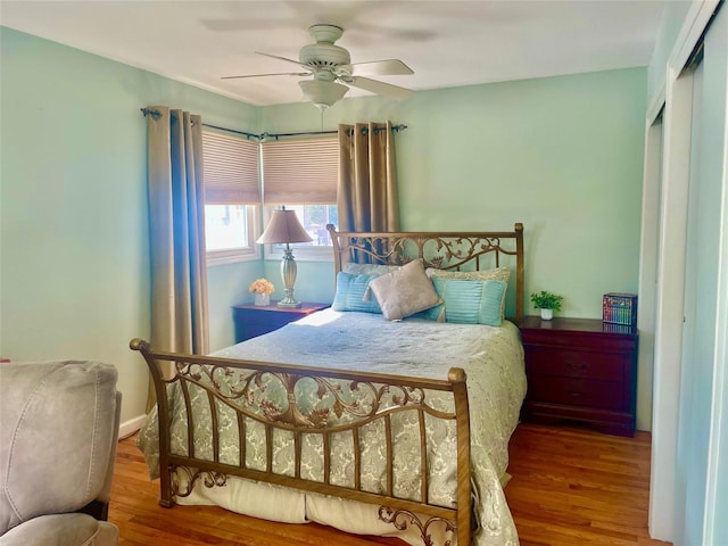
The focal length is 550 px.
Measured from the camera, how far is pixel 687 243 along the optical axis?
219 centimetres

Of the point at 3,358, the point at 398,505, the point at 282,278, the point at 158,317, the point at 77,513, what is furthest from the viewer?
the point at 282,278

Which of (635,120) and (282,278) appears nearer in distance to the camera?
(635,120)

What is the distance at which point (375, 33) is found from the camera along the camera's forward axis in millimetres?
2990

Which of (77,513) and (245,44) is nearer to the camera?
(77,513)

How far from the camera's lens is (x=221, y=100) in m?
4.51

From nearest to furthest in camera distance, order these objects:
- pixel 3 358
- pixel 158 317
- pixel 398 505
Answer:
1. pixel 398 505
2. pixel 3 358
3. pixel 158 317

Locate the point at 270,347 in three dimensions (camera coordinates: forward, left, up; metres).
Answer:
(3.07, 0.53, -0.42)

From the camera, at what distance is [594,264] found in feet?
13.0

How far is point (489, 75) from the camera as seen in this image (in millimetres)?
3943

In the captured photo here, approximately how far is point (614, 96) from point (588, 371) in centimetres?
191

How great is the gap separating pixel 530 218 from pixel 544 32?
1.45m

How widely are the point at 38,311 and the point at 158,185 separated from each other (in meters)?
1.12

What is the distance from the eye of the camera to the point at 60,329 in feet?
10.6

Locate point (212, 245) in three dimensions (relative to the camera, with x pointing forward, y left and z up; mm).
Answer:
(4641, 1288, 236)

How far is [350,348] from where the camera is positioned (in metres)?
3.06

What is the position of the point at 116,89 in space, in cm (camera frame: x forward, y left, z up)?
(351, 159, 118)

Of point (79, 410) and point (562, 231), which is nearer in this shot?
point (79, 410)

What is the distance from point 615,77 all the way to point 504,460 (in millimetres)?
2764

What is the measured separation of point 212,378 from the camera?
250 cm

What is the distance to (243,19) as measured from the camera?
9.10 ft

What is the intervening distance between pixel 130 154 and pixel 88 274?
854 mm

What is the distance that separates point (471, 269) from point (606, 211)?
3.46 feet
